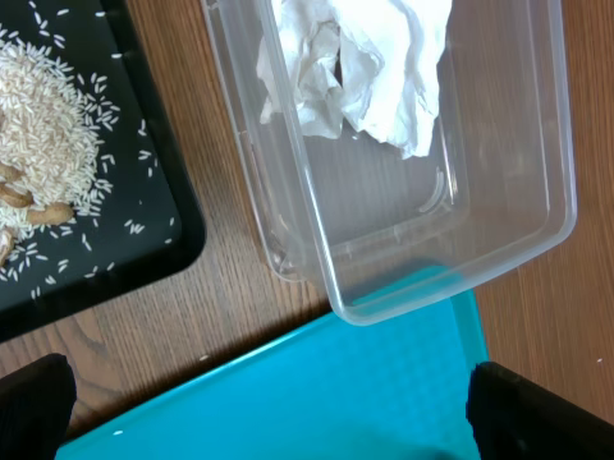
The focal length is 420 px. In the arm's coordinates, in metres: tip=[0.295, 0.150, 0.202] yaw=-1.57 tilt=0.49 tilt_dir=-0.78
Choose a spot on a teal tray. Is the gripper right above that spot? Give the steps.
Teal tray: at (349, 391)
Where the gripper would land: (166, 244)
Error right in the image ≈ 0.150 m
Error up in the image ≈ -0.133 m
Image right, in the arm's axes = (cos(yaw), sin(yaw)) = (cos(-1.57), sin(-1.57)) = (0.001, -1.000)
Image up, in the arm's axes = (-sin(yaw), cos(yaw)) = (1.000, 0.001)
Move = error right * image right + error up * image up = 0.150 * (0.001, -1.000) + (-0.133) * (1.000, 0.001) = (-0.133, -0.150) m
Target = tip + move = (0.295, 0.150) + (-0.133, -0.150) = (0.162, 0.000) m
Distance to move = sqrt((-0.133)^2 + (-0.150)^2) = 0.200 m
Lined up (within 0.02 m)? 0.200 >= 0.02, so no
